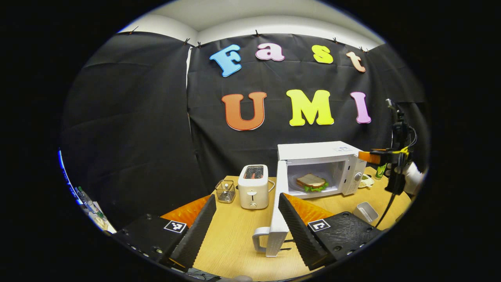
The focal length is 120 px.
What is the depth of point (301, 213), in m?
0.091
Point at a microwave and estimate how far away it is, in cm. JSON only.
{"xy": [327, 159], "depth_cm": 41.0}
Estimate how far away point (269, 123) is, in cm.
81.7
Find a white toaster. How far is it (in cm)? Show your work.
Position in the image: (253, 179)
Endpoints: (238, 187), (268, 186)
Span in the image = √((268 − 238)² + (187 − 186)²) = 30 px
True span ≈ 11.1 cm
Distance = focal length × true span ÷ span in the image = 120 × 11.1 ÷ 30 = 44.4 cm
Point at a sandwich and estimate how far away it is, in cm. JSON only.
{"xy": [314, 183], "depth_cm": 47.6}
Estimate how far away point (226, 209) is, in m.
0.471
